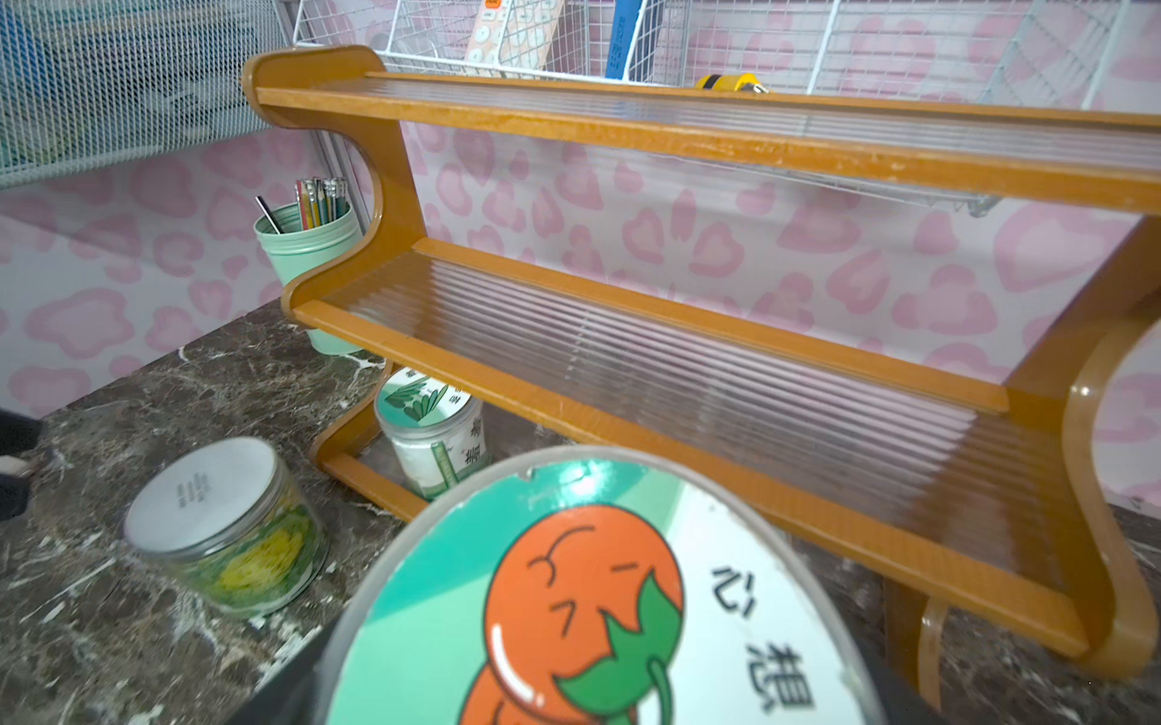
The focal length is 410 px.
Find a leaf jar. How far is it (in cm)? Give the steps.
Position in the image: (219, 519)
Opposite edges: (173, 463), (290, 601)
Apparent span = √((290 − 173)² + (601 − 463)²) = 181 px
Real span ≈ 12.6 cm
Distance = focal length × real span / apparent span = 410 × 12.6 / 181 = 28.5 cm
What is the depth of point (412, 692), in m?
0.059
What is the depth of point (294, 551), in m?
0.307
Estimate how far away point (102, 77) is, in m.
0.402
